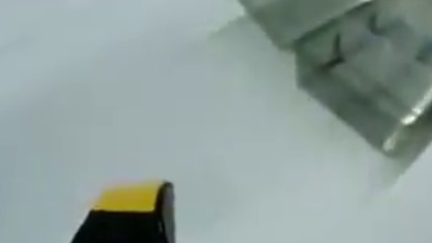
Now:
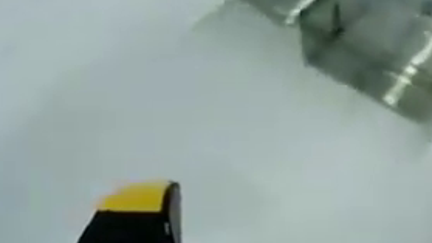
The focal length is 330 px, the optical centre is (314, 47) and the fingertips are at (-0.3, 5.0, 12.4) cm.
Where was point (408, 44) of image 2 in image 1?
[398, 82]
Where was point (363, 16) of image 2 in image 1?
[360, 50]
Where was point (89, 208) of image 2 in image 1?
[83, 203]
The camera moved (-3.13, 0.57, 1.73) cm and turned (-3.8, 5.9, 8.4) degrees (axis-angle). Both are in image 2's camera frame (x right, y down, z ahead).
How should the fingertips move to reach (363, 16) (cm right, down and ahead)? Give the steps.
Match in image 1: (360, 50)
Lens distortion: small
Corrected for the turn = (360, 50) rotated by (3.8, -5.9, -8.4) degrees = (324, 24)
Parallax in x = 324 − 363 = -39 px
Pixels from centre = 324 − 314 = 10 px
Depth = (focal length × move right − pixels from centre × move ahead) / parallax = (330 × (-3.13) − 10 × 1.73) / (-39) = (-1032.9 − 17.3) / (-39) = -1050.2 / (-39) = 26.9 cm
Right of the camera = (x − centre x) × depth / focal length = (363 − 314) × 26.9 / 330 = 4.0 cm
Down from the camera = (y − centre y) × depth / focal length = (16 − 47) × 26.9 / 330 = -2.5 cm
Offset = (right, down, depth) − fingertips = (4.0, -2.5, 26.9) − (-0.3, 5.0, 12.4) = (4.3, -7.5, 14.5) cm
Between the fingers? no
